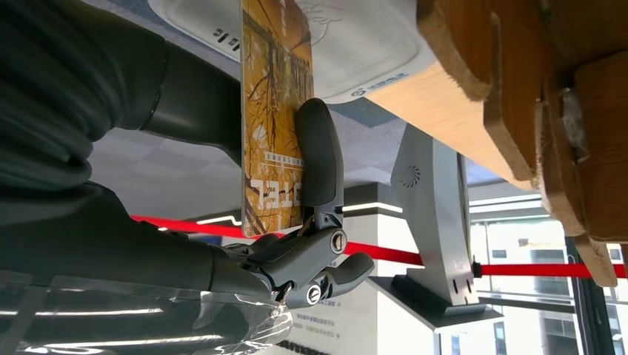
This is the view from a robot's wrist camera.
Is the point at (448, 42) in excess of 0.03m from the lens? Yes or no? Yes
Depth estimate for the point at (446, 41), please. Somewhere near 5.7cm.
